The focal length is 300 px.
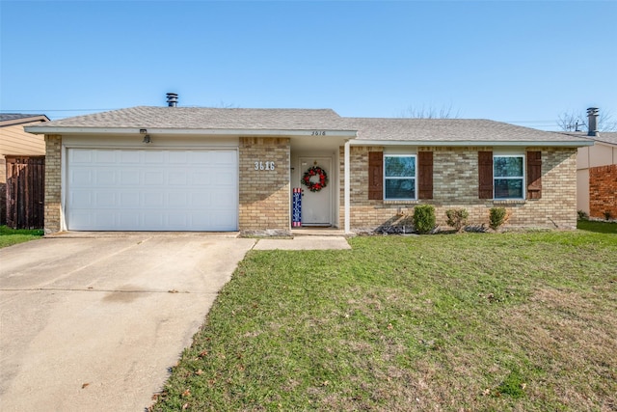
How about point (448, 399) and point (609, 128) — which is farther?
point (609, 128)

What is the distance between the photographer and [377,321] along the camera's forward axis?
3.19m

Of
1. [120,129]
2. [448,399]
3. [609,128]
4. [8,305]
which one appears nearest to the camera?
[448,399]

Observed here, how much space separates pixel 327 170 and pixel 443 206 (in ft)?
12.8

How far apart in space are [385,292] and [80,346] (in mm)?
3289

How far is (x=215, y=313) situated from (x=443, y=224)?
309 inches

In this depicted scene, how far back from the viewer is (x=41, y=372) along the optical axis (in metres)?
2.35

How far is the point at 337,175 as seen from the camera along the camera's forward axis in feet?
30.2

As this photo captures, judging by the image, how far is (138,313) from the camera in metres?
3.39

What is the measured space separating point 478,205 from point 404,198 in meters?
2.29

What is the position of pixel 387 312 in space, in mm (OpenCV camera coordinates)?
(884, 1194, 3420)

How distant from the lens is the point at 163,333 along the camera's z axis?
296cm

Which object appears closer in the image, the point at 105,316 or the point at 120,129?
the point at 105,316

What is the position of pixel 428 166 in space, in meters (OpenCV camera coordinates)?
(3.64, -1.20, 9.22)

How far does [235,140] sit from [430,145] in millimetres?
5664

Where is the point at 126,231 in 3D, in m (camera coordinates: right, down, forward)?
(-4.76, 0.66, 7.95)

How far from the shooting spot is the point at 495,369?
2.42 meters

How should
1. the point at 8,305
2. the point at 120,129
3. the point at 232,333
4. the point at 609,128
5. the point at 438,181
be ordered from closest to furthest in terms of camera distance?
1. the point at 232,333
2. the point at 8,305
3. the point at 120,129
4. the point at 438,181
5. the point at 609,128

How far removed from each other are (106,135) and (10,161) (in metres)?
3.75

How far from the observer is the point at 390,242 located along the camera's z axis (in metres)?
7.48

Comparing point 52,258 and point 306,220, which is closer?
point 52,258

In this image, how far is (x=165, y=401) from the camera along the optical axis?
6.65 feet

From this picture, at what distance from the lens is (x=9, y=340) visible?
2.79 metres
